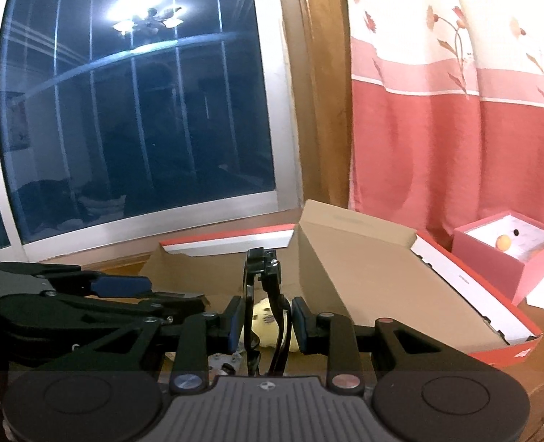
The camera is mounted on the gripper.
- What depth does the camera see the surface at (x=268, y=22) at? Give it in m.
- approximately 0.456 meters
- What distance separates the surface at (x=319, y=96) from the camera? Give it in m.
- approximately 0.434 meters
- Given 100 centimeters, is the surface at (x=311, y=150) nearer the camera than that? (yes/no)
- yes
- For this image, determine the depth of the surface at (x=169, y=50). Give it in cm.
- approximately 44.3 centimeters
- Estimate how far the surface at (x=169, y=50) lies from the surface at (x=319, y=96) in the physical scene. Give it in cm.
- approximately 32.0 centimeters
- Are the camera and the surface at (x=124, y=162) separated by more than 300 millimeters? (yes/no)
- yes
